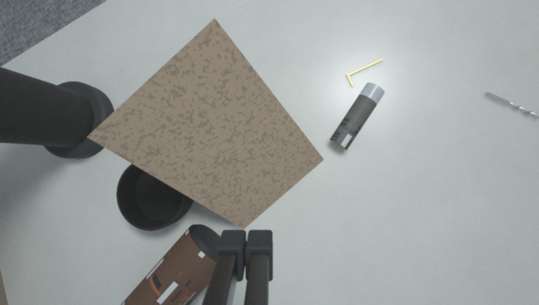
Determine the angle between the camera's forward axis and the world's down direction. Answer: 9°
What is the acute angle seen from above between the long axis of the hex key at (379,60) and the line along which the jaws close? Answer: 23°
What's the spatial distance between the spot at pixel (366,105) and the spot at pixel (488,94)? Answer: 0.122m
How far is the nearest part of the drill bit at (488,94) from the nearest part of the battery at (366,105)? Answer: 0.099m
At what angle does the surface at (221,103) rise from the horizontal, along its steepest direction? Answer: 52°
